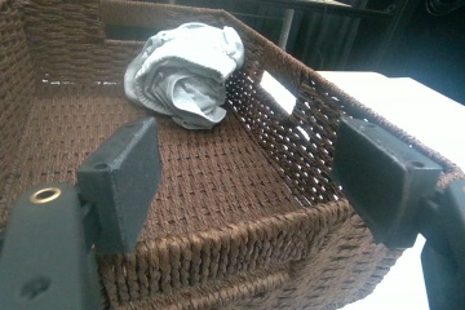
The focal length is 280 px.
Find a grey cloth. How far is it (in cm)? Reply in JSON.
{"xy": [185, 74], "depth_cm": 32.2}
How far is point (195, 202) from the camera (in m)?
0.260
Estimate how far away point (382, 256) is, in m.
0.175
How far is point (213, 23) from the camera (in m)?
0.413
